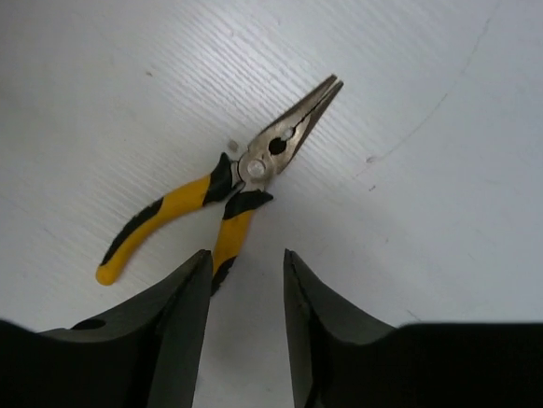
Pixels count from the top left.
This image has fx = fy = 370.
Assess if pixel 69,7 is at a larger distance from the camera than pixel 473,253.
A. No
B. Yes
A.
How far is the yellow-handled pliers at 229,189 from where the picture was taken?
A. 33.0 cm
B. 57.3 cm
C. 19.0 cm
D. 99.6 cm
C.
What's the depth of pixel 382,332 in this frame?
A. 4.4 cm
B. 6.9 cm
B.
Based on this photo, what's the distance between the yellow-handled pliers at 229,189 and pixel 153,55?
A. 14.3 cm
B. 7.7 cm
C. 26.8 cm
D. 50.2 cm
B.
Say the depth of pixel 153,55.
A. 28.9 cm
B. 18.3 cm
B.
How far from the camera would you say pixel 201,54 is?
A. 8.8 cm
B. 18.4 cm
B.
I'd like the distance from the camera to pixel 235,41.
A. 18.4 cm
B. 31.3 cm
A.
